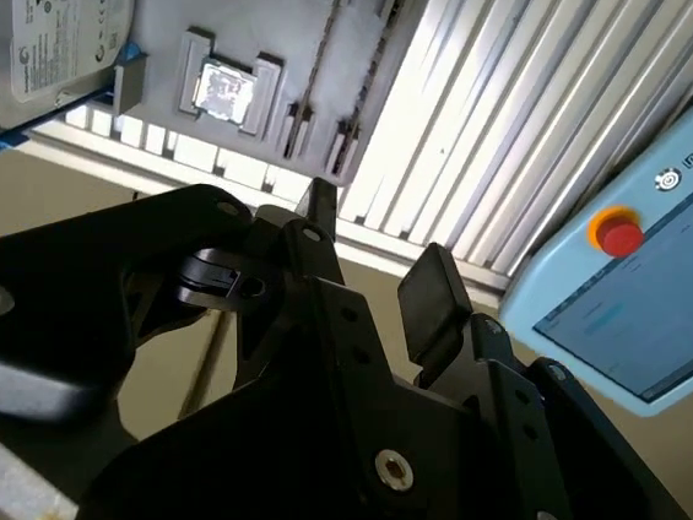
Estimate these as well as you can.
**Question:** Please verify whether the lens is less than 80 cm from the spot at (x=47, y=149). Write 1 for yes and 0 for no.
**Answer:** 1

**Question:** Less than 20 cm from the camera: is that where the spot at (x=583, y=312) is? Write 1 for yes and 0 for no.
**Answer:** 0

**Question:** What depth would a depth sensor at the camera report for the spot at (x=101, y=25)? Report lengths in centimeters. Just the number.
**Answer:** 27.2

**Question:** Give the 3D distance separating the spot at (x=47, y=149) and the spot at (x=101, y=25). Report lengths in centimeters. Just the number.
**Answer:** 14.0

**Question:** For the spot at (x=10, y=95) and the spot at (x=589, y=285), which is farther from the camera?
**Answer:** spot at (x=589, y=285)

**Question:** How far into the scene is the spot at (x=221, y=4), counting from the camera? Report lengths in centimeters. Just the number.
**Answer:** 30.4

